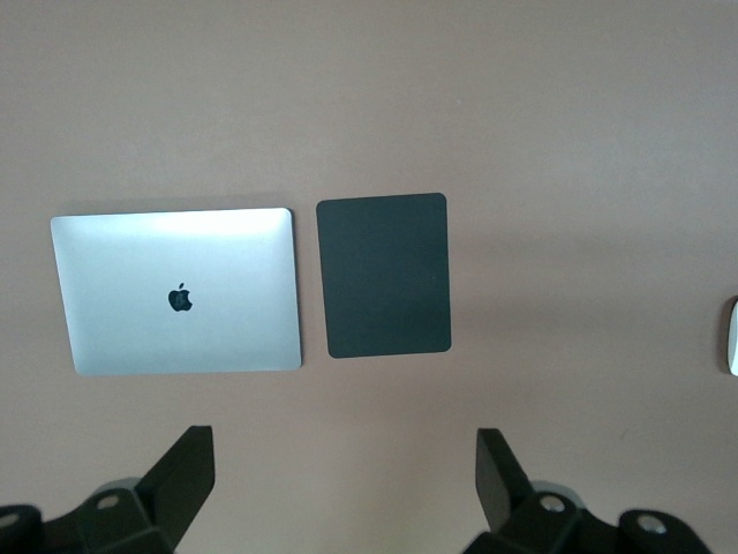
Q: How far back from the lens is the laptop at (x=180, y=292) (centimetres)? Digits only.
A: 57.1
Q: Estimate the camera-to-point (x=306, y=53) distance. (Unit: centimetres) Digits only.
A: 52.9
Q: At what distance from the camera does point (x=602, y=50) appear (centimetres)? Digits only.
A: 53.3
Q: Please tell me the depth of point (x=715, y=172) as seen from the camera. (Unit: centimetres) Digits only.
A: 56.1
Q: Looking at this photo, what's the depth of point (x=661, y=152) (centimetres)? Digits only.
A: 55.5
